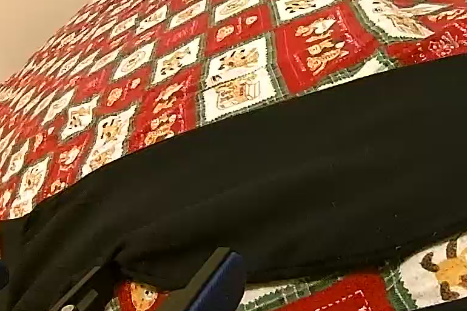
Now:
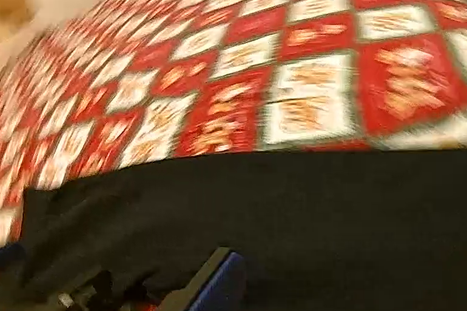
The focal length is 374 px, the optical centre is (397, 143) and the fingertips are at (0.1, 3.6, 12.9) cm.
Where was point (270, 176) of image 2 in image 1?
[213, 143]
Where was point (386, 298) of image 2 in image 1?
[323, 209]
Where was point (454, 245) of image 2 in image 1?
[374, 151]
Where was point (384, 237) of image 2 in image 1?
[314, 161]
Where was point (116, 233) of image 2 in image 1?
[87, 234]
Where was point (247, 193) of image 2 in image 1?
[195, 161]
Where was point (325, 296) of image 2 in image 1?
[271, 222]
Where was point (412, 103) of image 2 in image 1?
[326, 60]
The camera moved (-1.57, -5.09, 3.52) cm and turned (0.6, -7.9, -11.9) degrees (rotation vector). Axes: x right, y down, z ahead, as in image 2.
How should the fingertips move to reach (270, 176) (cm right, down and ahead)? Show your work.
Same point in image 1: (213, 143)
Lens distortion: too large to triangulate
Depth ≈ 27.4 cm
Right of the camera ≈ -9.7 cm
Down from the camera ≈ 2.5 cm
Offset = (right, down, depth) - fingertips = (-9.7, 2.5, 27.4) - (0.1, 3.6, 12.9) = (-9.8, -1.1, 14.5) cm
Between the fingers? no
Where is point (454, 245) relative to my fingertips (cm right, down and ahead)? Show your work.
Same point in image 1: (374, 151)
Lens distortion: small
Without the rotation = (374, 151) rotated by (-0.6, 7.9, 11.9) degrees = (424, 155)
Disparity in y = 155 - 245 = -90 px
Pixels from centre = 155 - 143 = 12 px
Depth = (focal length × move down - pixels from centre × move ahead) / disparity = (374 × (-5.09) - 12 × 3.52) / (-90) = (-1903.66 - 42.24) / (-90) = -1945.9 / (-90) = 21.6 cm
Right of the camera ≈ 3.4 cm
Down from the camera ≈ 6.1 cm
Offset = (right, down, depth) - fingertips = (3.4, 6.1, 21.6) - (0.1, 3.6, 12.9) = (3.3, 2.5, 8.7) cm
Between the fingers? no
